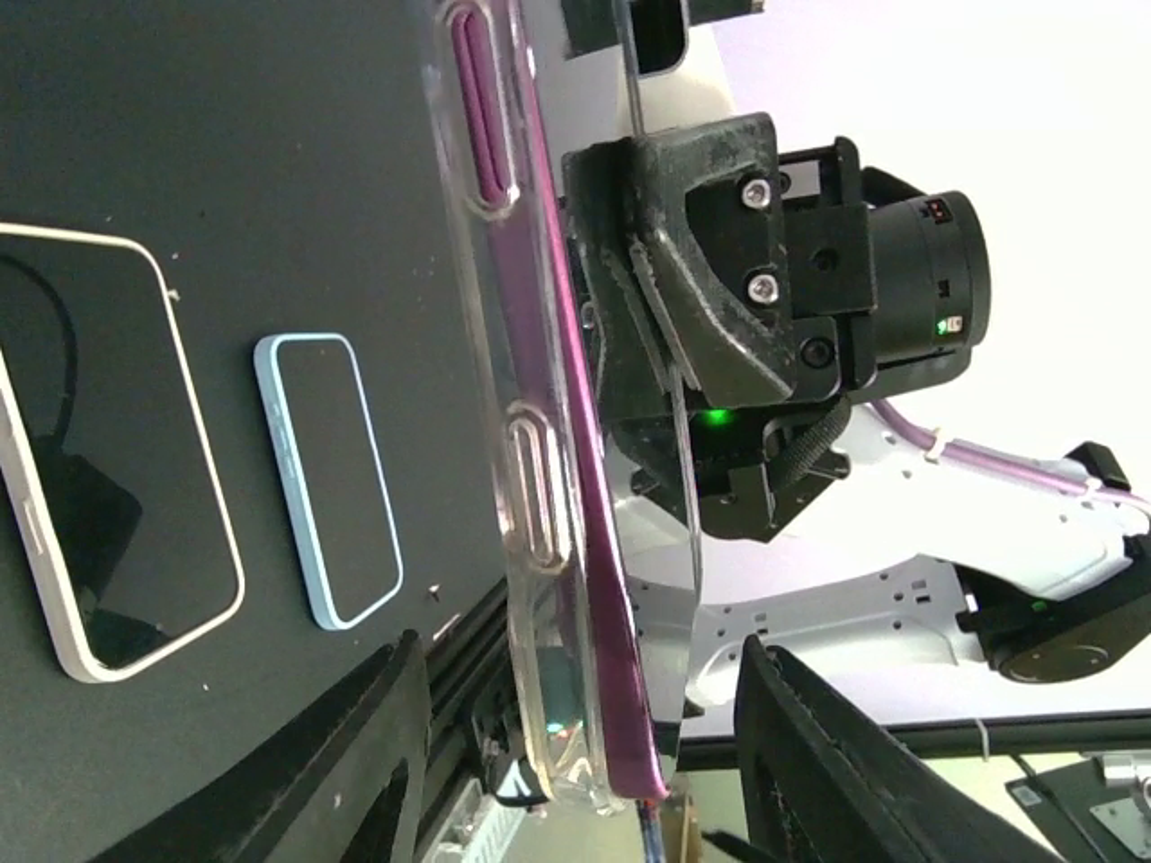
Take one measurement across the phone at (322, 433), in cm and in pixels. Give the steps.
True span ≈ 15.4 cm
Edges: (299, 333), (365, 617)
Span in the image = sqrt((365 - 299)^2 + (617 - 333)^2) = 292 px
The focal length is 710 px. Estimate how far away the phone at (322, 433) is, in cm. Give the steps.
Depth = focal length * true span / span in the image = 710 * 15.4 / 292 = 37.4 cm
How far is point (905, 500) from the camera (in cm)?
33.0
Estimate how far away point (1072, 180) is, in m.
0.71
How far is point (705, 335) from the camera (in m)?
0.13
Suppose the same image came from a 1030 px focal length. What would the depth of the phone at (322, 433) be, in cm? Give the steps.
Depth = focal length * true span / span in the image = 1030 * 15.4 / 292 = 54.3 cm
